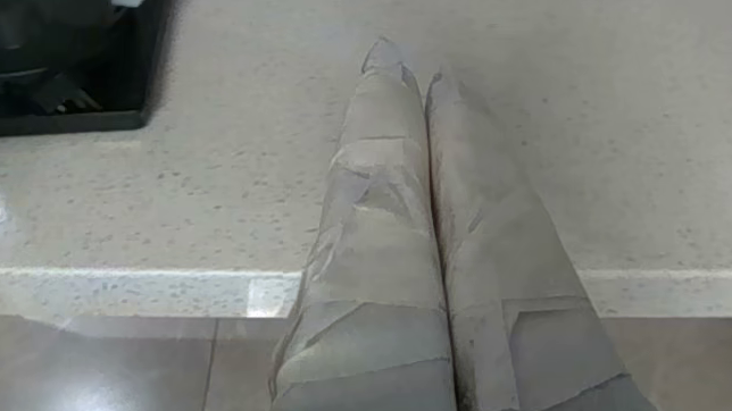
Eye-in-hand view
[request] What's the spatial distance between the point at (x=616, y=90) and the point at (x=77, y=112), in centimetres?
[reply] 33.5 centimetres.
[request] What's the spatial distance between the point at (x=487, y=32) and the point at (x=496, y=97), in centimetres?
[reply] 7.4 centimetres.
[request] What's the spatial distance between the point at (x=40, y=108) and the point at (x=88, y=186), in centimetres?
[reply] 7.3 centimetres.
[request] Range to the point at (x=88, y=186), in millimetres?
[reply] 397 millimetres.
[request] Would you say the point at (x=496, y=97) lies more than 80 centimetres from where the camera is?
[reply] No.
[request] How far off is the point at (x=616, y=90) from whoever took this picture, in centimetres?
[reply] 46.6 centimetres.
